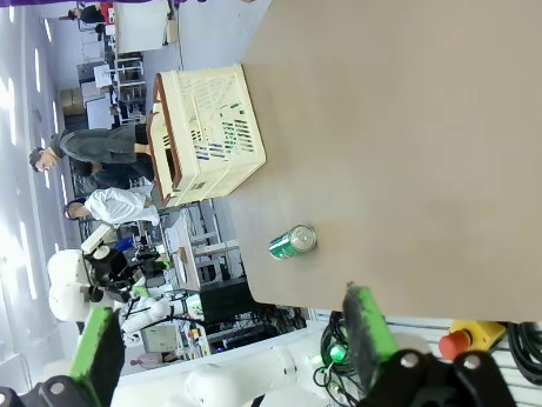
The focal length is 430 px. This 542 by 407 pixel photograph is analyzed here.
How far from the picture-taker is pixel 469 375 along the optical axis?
92 mm

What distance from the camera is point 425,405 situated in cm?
9.9

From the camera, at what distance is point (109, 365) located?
12.2 cm

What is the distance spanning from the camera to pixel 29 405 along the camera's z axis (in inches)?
3.43

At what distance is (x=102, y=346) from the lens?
12.1 centimetres

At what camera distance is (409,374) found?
93 millimetres

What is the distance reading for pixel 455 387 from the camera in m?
0.095
